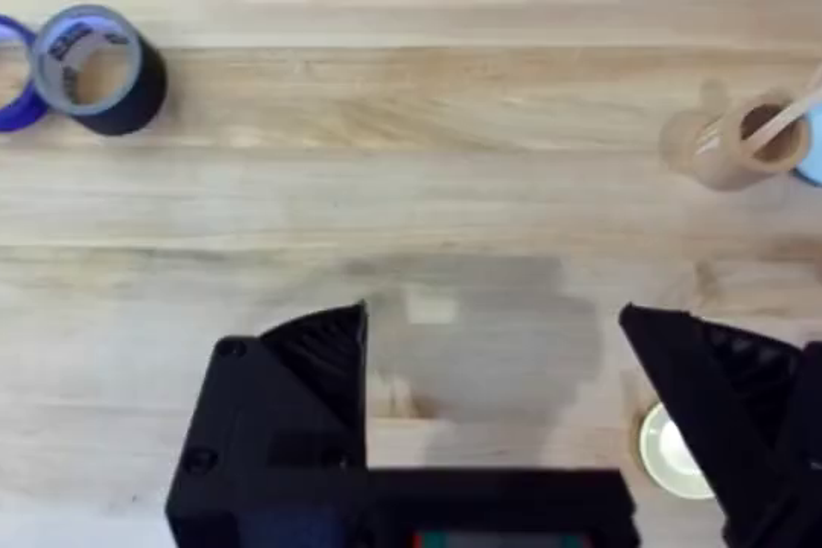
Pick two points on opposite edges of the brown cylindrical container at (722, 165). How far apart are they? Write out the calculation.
True size ~ 5.6 cm
Edges: (729, 111), (761, 180)
Apparent size = sqrt((761 - 729)**2 + (180 - 111)**2) = 76 px
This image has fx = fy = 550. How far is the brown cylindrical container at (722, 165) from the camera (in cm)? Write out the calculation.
Distance from the camera = focal length * true size / apparent size = 550 * 5.6 / 76 = 40.5 cm
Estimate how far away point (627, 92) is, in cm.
46.8
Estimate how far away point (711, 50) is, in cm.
46.7
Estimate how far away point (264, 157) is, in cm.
48.5
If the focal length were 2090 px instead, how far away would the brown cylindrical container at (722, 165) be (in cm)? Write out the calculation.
Distance from the camera = focal length * true size / apparent size = 2090 * 5.6 / 76 = 154.0 cm
